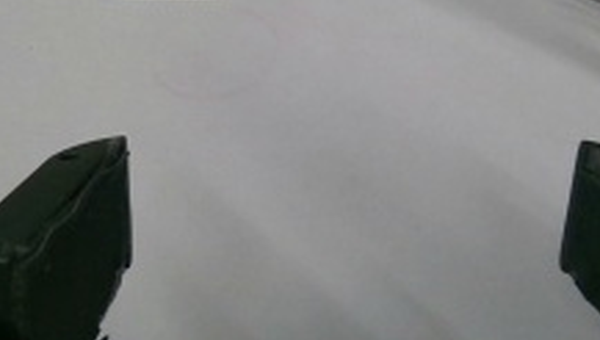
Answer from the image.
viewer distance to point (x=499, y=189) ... 6 in
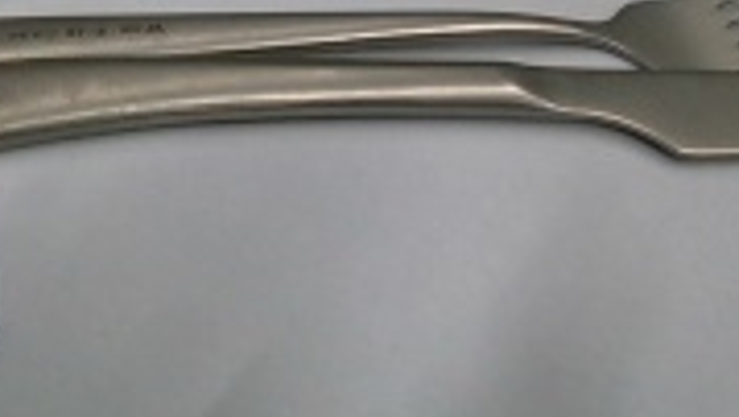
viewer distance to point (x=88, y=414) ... 5 in
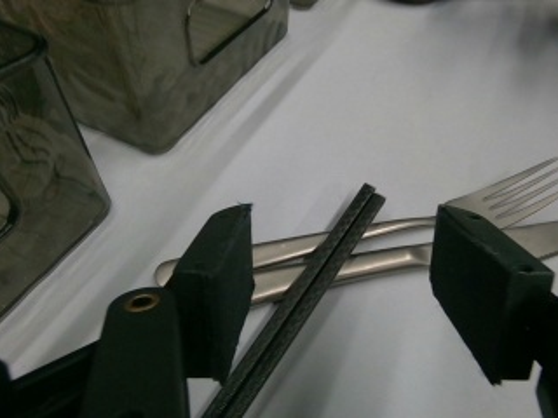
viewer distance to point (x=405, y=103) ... 9 in
